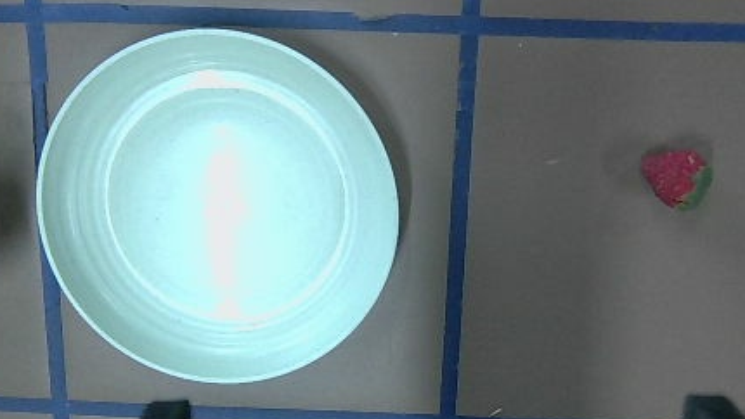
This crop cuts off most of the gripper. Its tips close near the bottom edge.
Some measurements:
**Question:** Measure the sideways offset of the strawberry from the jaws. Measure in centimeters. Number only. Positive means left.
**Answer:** -14.2

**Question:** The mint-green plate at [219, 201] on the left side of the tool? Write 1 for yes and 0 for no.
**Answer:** 1

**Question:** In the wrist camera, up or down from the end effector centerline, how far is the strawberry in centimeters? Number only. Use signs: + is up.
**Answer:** 0.5

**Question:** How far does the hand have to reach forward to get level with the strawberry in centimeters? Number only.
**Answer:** 28.1

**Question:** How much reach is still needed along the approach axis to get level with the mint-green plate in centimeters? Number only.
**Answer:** 30.0

